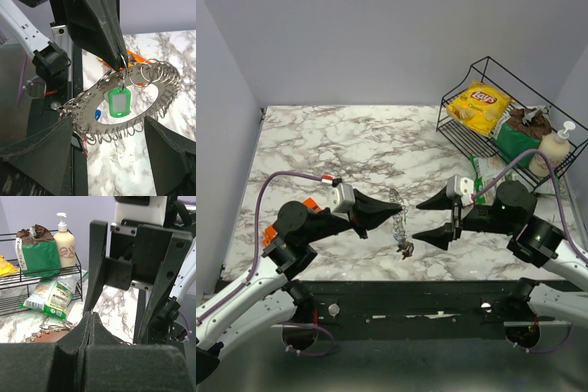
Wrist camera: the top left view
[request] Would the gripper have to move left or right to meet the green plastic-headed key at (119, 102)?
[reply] Right.
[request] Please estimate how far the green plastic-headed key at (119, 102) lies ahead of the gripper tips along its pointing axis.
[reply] 2.2 cm.
